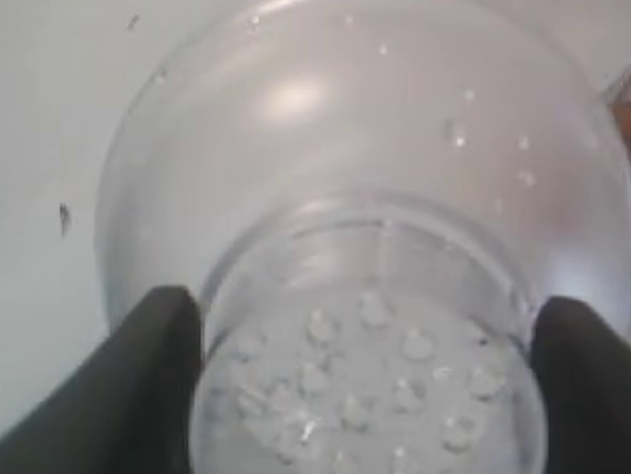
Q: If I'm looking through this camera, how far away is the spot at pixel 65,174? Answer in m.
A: It's 0.427 metres away.
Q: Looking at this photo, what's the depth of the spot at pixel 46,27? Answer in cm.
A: Looks like 43.3 centimetres.
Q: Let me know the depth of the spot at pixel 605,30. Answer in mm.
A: Approximately 439 millimetres.
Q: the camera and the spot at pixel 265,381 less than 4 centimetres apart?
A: no
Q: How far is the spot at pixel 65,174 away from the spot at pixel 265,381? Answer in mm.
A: My estimate is 344 millimetres.
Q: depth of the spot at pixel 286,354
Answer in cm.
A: It's about 9.9 centimetres away.
